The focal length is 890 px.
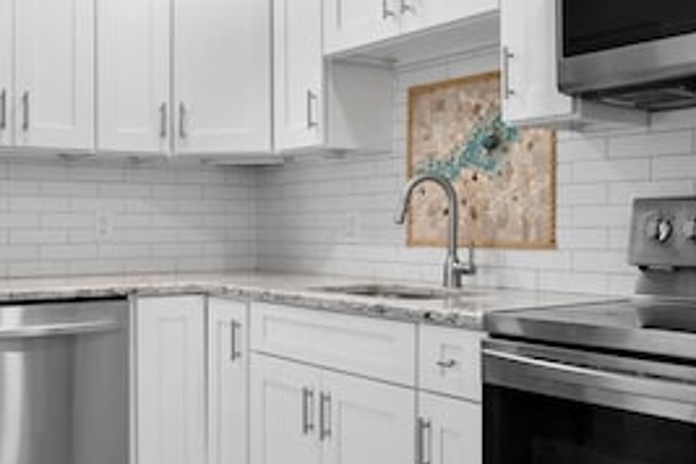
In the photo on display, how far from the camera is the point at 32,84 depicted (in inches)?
121

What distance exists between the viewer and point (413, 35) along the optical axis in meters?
2.81

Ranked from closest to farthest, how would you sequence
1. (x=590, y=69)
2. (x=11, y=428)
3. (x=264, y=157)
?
(x=590, y=69)
(x=11, y=428)
(x=264, y=157)

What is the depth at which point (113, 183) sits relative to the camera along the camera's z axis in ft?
11.7

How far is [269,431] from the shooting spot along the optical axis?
2.81 m

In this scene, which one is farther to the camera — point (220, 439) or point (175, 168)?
point (175, 168)

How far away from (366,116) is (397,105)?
12 cm

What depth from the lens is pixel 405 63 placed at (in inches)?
129

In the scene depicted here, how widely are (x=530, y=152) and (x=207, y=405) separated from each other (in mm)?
1372

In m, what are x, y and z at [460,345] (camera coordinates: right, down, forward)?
(0.25, 0.27, 2.13)

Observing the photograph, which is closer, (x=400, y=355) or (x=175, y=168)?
(x=400, y=355)

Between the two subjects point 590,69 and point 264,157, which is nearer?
point 590,69

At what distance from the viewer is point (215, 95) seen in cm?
342

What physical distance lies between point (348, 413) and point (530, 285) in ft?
2.29

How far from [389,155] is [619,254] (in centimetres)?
105

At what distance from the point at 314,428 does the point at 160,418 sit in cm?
67

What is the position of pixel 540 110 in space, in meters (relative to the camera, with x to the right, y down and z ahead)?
(0.48, -0.31, 2.36)

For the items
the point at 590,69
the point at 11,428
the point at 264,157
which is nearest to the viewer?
the point at 590,69

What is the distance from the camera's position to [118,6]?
129 inches

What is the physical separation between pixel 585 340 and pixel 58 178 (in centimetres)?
234

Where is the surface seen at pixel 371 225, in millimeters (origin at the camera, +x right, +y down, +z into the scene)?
(78, -24, 3400)

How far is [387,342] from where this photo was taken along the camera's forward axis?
7.66ft

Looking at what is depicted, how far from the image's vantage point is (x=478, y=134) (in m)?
2.95
